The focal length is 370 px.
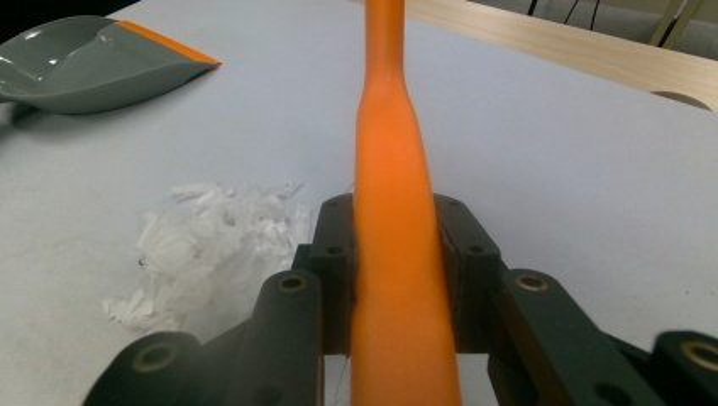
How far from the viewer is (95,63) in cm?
35.8

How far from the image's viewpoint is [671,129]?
0.758 ft

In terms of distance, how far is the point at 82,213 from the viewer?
9.29 inches

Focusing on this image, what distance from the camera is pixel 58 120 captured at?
30.5 centimetres

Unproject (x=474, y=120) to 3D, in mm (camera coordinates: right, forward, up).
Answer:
(80, 253, 56)

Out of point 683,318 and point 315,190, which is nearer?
point 683,318

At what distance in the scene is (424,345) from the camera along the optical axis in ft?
0.23

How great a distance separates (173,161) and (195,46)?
167mm

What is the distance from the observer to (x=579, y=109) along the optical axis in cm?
25.0

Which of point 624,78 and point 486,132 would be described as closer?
point 486,132

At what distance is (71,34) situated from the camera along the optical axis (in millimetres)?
376

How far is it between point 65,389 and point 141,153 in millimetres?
161

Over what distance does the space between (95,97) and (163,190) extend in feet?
0.38

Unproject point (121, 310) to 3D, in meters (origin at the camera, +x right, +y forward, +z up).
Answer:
(-0.123, 0.190, -0.056)

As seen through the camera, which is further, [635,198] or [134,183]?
[134,183]

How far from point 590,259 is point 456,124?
0.12m

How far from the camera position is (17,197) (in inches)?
9.94

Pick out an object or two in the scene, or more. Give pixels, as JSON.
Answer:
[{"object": "scraps", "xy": [204, 246]}, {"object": "brush handle", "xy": [390, 127]}]
